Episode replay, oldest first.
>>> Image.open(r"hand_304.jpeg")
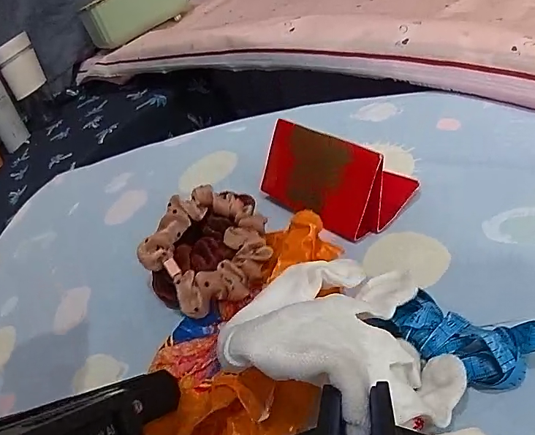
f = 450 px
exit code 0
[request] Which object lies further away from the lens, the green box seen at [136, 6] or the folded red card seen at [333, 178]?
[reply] the green box
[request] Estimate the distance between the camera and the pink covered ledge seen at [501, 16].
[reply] around 15.4 inches
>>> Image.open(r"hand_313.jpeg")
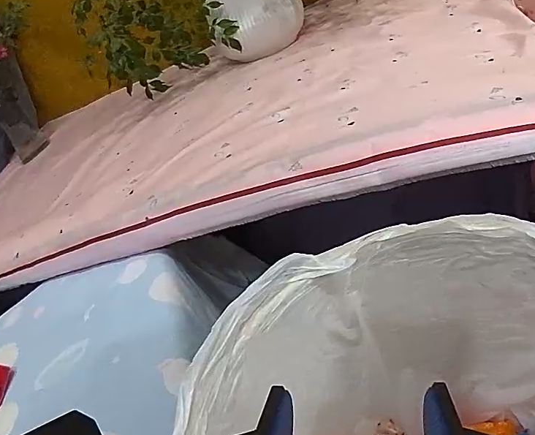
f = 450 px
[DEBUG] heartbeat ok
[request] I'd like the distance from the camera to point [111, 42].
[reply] around 24.0 inches
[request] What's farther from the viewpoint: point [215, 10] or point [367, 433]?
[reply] point [215, 10]
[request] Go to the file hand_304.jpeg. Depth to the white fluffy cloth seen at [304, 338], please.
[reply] around 5.0 inches
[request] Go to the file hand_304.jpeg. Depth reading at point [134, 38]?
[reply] around 31.2 inches
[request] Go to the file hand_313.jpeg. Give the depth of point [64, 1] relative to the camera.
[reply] around 37.6 inches
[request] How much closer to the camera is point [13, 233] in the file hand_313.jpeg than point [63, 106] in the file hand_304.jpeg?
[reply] 11.9 inches
